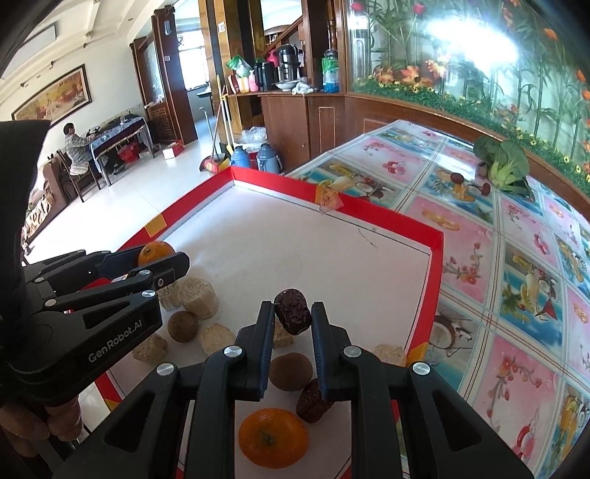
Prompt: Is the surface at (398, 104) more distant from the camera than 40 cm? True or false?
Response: True

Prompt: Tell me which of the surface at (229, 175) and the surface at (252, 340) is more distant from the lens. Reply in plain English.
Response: The surface at (229, 175) is more distant.

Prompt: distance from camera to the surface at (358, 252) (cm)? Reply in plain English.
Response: Its depth is about 19.8 cm.

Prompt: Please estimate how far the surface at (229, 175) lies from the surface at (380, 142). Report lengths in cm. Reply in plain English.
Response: Straight line: 30.3 cm.

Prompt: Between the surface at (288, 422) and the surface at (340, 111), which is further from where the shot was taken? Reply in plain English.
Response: It's the surface at (340, 111).

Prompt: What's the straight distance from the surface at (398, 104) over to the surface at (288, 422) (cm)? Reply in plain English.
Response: The distance is about 136.1 cm.

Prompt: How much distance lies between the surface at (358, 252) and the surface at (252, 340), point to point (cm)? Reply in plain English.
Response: I get 14.0 cm.

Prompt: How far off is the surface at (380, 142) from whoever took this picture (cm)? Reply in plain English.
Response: The depth is 38.9 cm.

